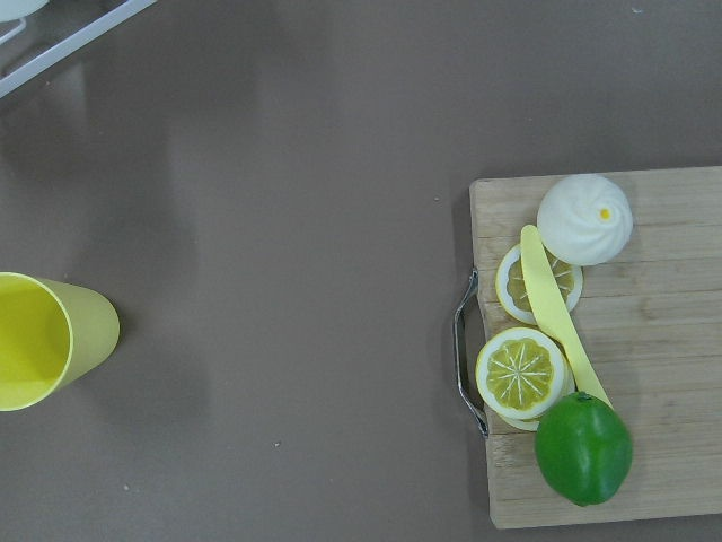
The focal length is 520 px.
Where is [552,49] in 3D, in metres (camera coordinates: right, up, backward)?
(0.137, 0.162, -0.378)

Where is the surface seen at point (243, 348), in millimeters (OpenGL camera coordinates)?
(-84, -53, -374)

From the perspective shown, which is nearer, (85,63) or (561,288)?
(561,288)

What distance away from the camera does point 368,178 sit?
376mm

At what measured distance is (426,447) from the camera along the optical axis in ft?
1.22

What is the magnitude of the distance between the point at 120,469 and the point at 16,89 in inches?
11.19

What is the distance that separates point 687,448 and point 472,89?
0.957 feet

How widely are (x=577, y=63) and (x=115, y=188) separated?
0.34m

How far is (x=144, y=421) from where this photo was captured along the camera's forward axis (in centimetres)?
37.3

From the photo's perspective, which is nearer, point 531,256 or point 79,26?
point 531,256

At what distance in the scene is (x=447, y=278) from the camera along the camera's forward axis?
14.73 inches

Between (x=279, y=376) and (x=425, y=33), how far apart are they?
268 mm

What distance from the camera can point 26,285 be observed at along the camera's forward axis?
1.124 feet

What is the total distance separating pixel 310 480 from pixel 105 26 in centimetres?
35.7

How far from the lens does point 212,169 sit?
0.38 m

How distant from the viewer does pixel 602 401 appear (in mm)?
325

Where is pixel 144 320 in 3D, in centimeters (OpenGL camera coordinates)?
(-15.5, -3.3, -37.5)

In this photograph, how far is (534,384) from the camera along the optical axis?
1.121 ft

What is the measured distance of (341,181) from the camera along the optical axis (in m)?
0.38

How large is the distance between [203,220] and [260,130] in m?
0.08
